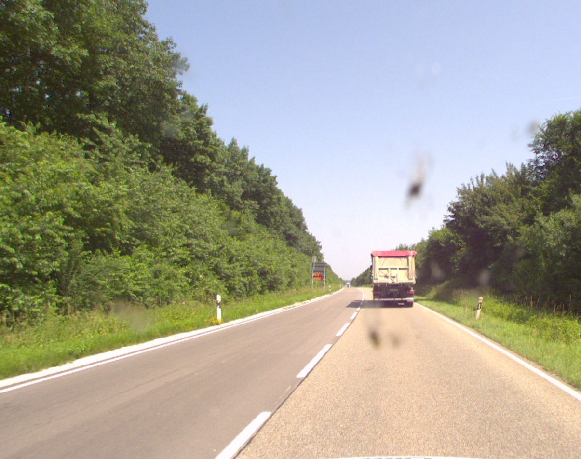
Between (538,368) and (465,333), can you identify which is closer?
(538,368)

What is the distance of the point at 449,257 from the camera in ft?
151

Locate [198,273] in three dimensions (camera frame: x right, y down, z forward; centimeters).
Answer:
(-499, 260, 2867)

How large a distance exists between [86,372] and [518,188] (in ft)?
93.7

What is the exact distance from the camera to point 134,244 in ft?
77.7

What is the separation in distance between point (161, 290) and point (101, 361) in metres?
11.3

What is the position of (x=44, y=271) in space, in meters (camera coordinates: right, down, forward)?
(-6.65, 1.25, 14.79)

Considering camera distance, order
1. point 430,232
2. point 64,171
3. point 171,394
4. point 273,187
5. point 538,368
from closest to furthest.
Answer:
point 171,394 → point 538,368 → point 64,171 → point 430,232 → point 273,187

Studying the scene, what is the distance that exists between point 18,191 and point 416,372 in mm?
12210

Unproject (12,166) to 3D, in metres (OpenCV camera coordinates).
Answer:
(-8.44, -1.84, 17.25)

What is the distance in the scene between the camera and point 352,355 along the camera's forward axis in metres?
9.55

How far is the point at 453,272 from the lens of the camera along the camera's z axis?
42680 millimetres

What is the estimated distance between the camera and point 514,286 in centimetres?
2413

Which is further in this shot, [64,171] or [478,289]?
[478,289]

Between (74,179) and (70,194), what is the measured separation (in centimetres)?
347

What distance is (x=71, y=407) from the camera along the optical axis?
6263 mm

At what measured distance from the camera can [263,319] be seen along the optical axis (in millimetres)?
19431

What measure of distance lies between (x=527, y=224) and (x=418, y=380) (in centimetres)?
2175

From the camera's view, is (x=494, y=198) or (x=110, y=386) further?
(x=494, y=198)

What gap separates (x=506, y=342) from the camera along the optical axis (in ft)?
33.2

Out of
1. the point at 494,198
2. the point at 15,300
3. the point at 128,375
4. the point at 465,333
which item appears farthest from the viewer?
the point at 494,198

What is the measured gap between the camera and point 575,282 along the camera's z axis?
1675 centimetres

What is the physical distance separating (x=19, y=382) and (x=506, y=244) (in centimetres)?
2587
